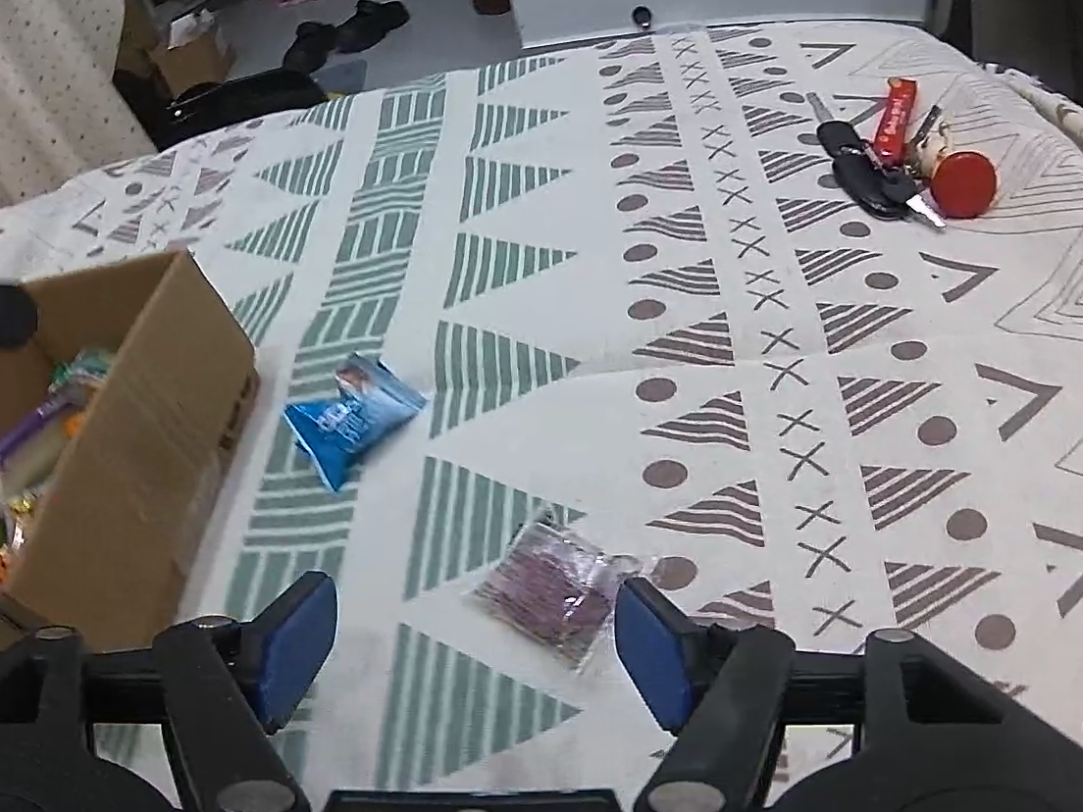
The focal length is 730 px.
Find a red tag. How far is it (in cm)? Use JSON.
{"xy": [902, 91], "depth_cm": 39.8}
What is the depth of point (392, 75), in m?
1.72
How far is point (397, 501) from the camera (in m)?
0.33
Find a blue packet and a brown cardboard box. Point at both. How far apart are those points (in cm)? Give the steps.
Blue packet: pixel (335, 432), depth ≈ 33.5 cm
Brown cardboard box: pixel (106, 556), depth ≈ 26.6 cm
Offset in the image plane ≈ 9.8 cm
Depth offset = 33.5 - 26.6 = 6.9 cm
Straight-line distance = sqrt(offset in the image plane^2 + depth offset^2) = sqrt(9.8^2 + 6.9^2) = 12.0 cm
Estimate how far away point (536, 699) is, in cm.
25.3
